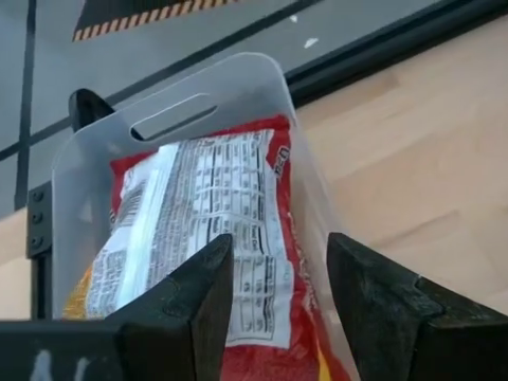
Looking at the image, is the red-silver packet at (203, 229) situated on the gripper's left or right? I'm going with left.
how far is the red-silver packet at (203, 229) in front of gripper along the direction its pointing That'd be 4 centimeters.
